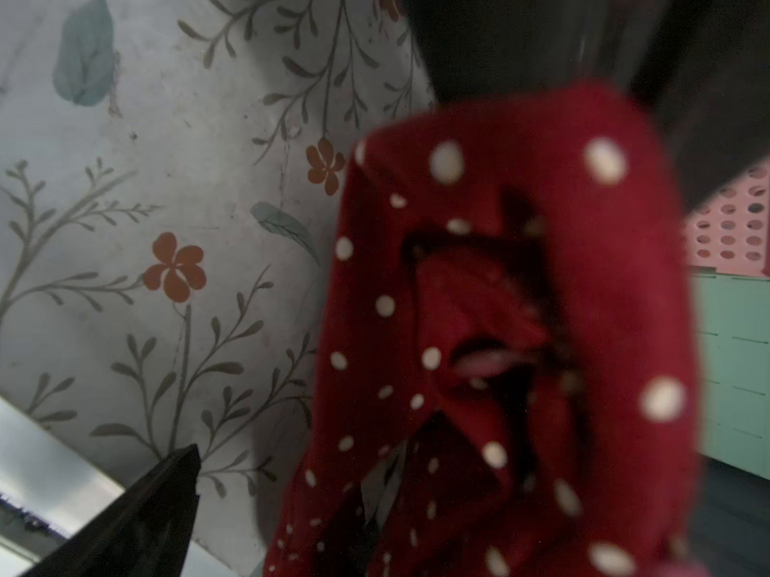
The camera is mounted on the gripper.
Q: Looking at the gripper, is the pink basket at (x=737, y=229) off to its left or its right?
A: right
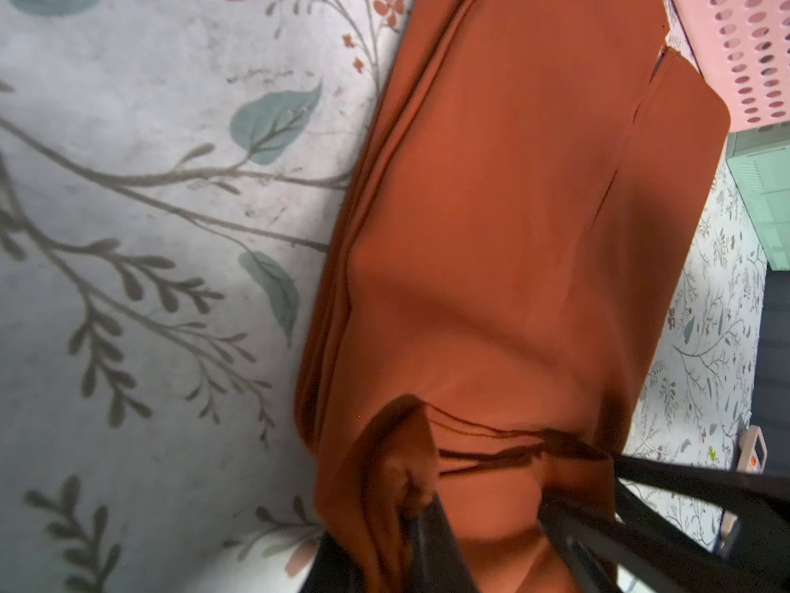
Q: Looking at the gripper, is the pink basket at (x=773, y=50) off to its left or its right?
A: right
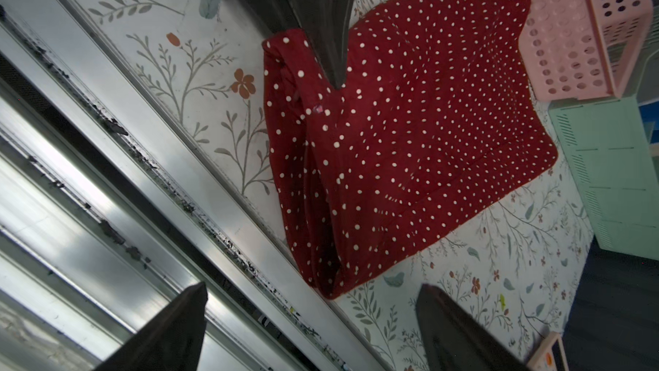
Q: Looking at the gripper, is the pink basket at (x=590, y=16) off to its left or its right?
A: right
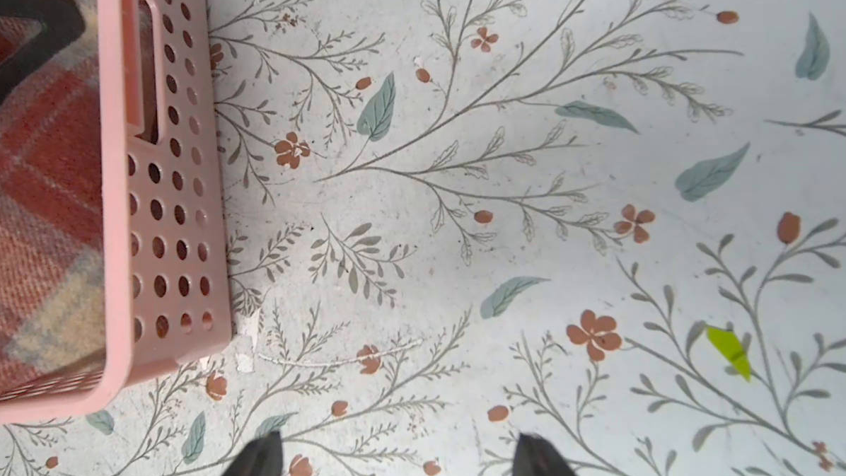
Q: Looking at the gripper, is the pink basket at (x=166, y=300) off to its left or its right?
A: left
